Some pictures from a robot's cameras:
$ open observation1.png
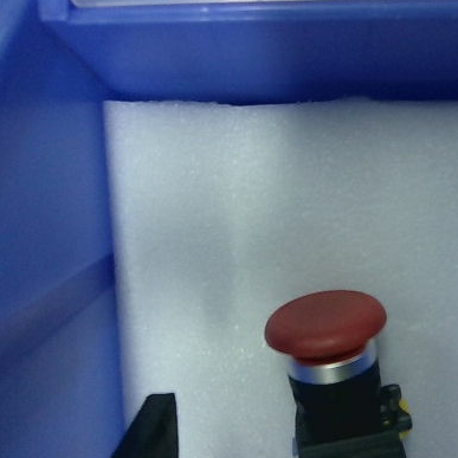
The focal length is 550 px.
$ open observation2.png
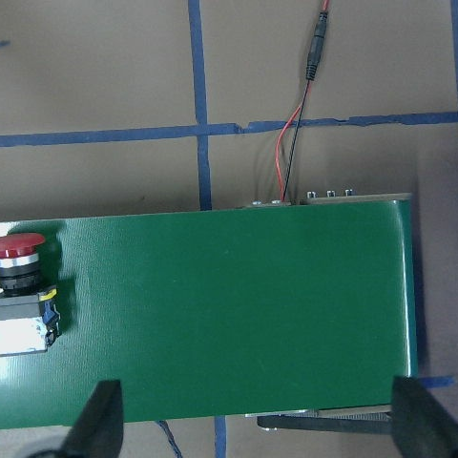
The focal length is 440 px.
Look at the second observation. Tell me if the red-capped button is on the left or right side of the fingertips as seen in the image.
left

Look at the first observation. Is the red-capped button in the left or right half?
right

